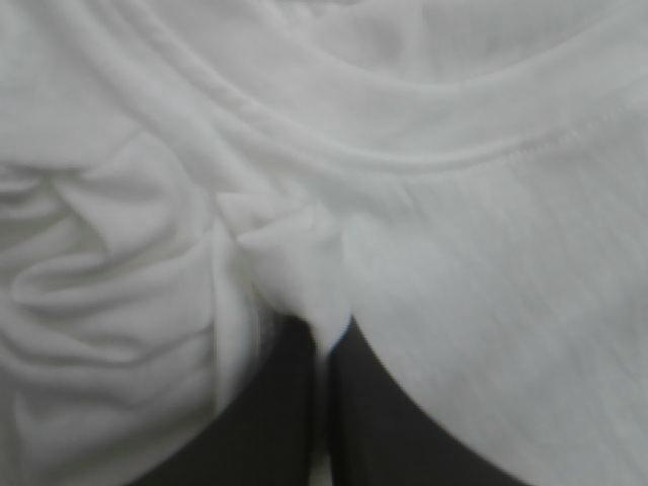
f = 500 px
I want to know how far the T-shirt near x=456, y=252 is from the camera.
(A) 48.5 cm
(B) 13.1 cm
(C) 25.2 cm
B
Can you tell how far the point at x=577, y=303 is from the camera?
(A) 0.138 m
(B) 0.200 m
A
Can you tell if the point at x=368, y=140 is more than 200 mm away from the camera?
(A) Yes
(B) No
B
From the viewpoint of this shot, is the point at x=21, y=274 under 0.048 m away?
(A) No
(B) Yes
A
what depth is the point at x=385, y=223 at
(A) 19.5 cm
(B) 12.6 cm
B
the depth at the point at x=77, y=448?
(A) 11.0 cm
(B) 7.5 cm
A
